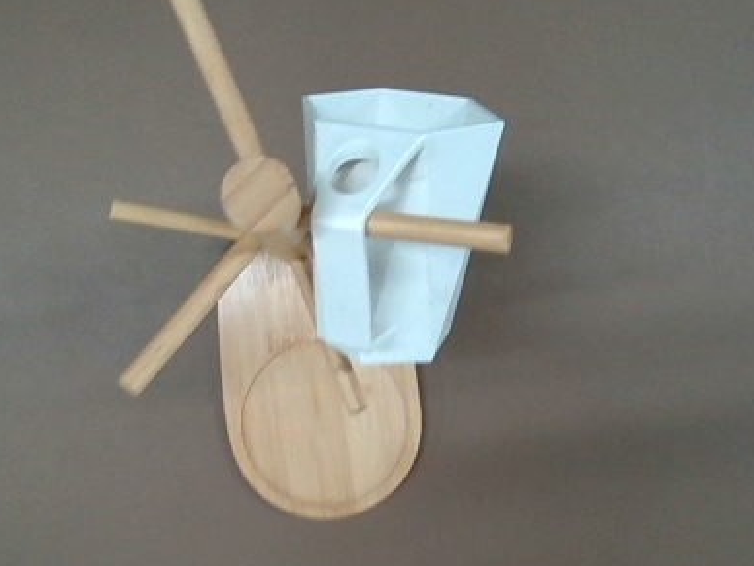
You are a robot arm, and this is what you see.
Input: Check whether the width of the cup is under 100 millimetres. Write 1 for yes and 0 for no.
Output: 1
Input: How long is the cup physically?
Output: Approximately 106 millimetres
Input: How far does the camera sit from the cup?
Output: Approximately 291 millimetres
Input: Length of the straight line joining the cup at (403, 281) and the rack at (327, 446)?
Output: Approximately 265 millimetres
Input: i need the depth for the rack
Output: Approximately 538 millimetres
